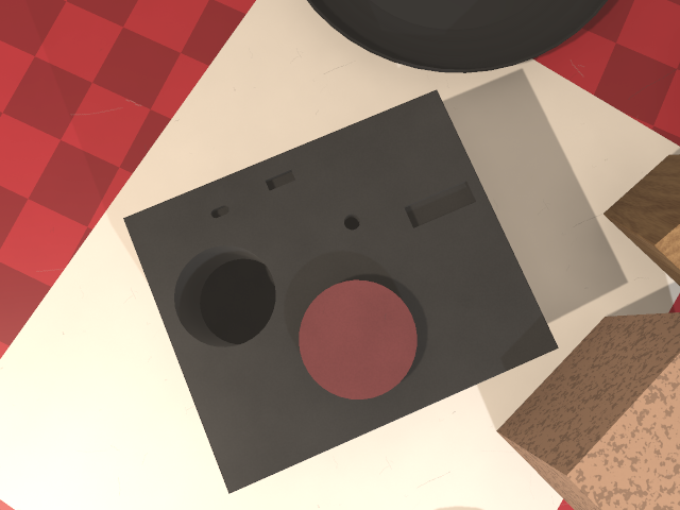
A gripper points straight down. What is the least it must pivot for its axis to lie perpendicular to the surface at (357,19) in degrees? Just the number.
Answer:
16
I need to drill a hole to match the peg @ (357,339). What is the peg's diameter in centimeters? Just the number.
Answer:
5.0
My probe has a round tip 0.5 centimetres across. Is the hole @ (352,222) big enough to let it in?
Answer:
yep
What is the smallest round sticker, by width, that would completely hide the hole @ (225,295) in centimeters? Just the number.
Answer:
4.5
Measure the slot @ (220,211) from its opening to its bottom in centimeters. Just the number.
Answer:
0.3
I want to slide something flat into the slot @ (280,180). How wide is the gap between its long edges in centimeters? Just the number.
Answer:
0.5
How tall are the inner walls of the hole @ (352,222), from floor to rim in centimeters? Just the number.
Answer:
0.7
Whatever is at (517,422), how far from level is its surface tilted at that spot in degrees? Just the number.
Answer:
90
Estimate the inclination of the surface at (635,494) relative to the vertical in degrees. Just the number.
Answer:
90
